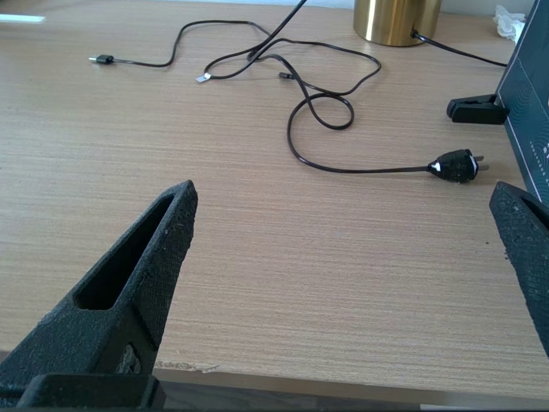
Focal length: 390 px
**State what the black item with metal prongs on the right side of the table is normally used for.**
It is used to connect a device to a power outlet.

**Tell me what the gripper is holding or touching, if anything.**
The gripper is not holding anything.

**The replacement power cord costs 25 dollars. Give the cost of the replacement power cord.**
The replacement power cord costs 25 dollars.

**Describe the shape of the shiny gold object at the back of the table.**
Round, like a cylinder.

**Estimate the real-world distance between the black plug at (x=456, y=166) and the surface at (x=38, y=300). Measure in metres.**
approx. 0.345 metres

